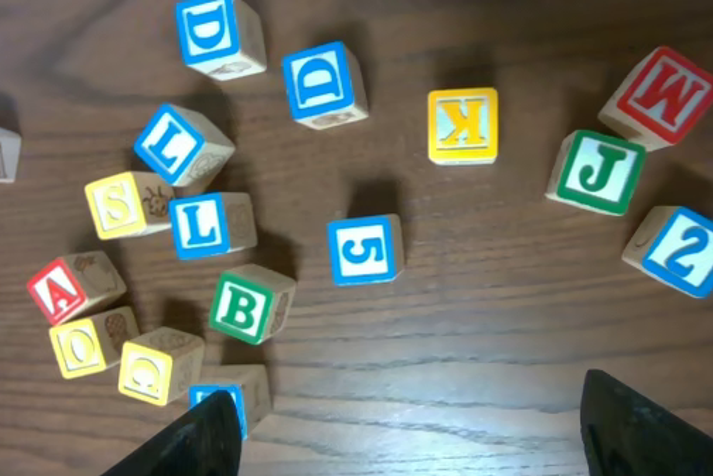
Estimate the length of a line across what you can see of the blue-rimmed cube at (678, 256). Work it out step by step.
True size ≈ 3.1 cm
Opposite edges: (664, 283), (700, 216)
Size in the image = √((700 - 664)² + (283 - 216)²) = 76 px
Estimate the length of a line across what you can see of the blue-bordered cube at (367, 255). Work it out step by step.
True size ≈ 3.1 cm
Opposite edges: (363, 217), (370, 283)
Size in the image = √((370 - 363)² + (283 - 217)²) = 66 px
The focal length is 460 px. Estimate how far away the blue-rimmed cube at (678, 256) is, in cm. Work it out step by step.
Distance = focal length · true size / size in the image = 460 · 3.1 / 76 = 18.8 cm
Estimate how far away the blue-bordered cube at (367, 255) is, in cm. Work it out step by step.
Distance = focal length · true size / size in the image = 460 · 3.1 / 66 = 21.6 cm
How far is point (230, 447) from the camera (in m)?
0.092
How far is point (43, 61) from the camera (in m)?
0.268
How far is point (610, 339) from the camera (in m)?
0.227
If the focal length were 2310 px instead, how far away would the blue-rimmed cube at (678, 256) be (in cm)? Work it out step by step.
Distance = focal length · true size / size in the image = 2310 · 3.1 / 76 = 94.2 cm
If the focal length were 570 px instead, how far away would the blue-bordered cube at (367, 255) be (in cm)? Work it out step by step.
Distance = focal length · true size / size in the image = 570 · 3.1 / 66 = 26.8 cm
